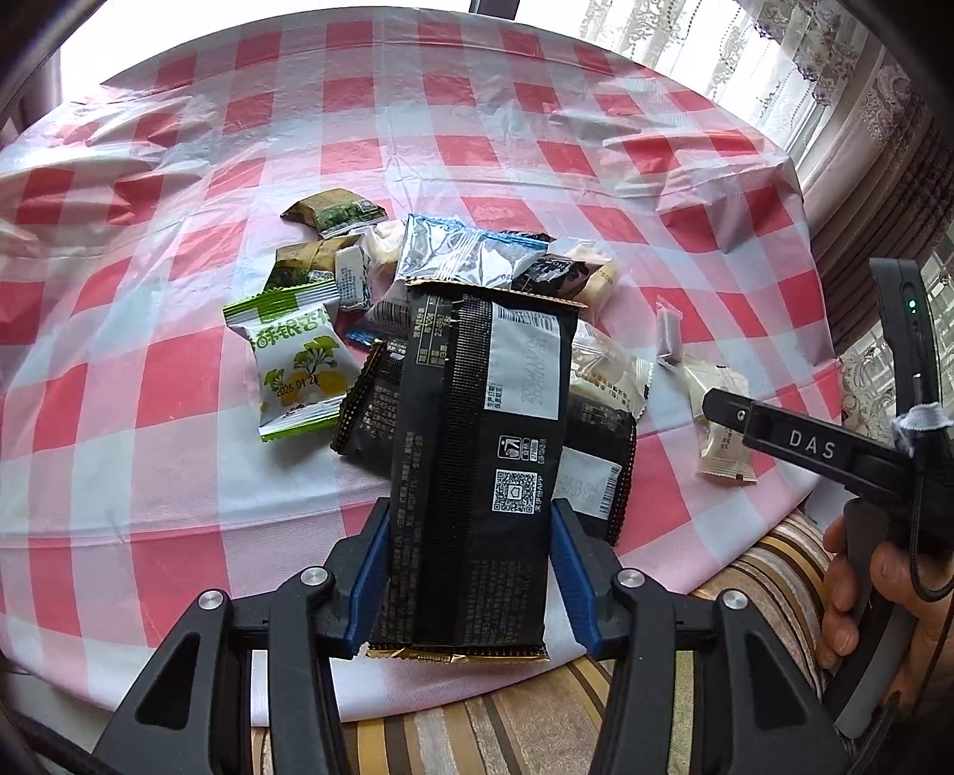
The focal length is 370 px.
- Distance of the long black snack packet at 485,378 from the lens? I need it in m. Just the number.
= 0.112
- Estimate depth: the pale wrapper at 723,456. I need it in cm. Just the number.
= 18.0
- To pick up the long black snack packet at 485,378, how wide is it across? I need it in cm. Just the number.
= 4.8
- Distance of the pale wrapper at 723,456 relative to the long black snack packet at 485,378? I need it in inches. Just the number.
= 6.5
